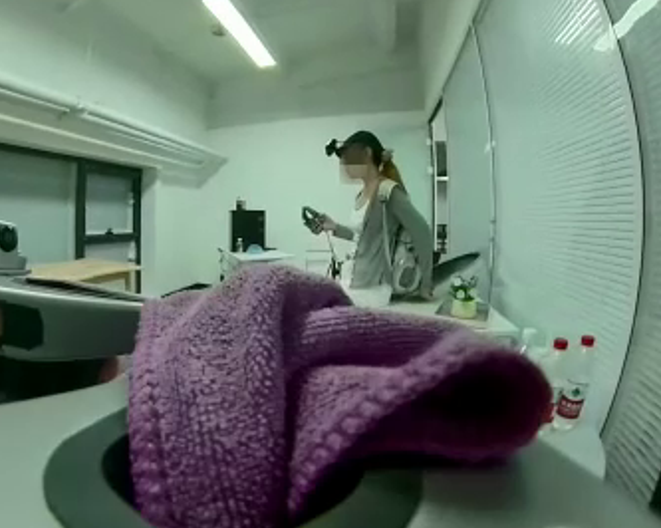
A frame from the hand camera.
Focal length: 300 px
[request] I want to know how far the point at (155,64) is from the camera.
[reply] About 102.9 inches.
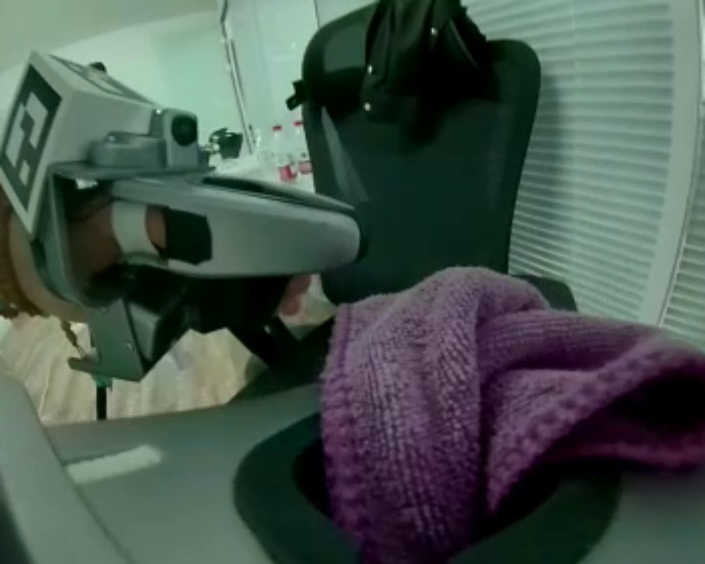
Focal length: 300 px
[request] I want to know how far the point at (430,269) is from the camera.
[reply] About 22.7 inches.
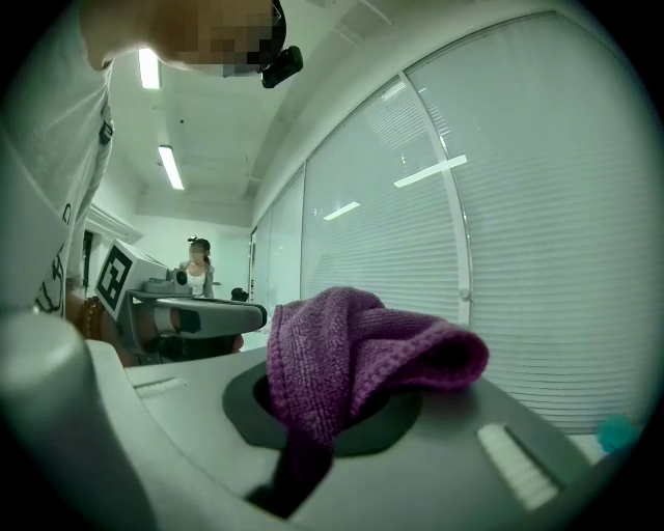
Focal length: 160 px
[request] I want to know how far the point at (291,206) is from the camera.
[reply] About 66.9 inches.
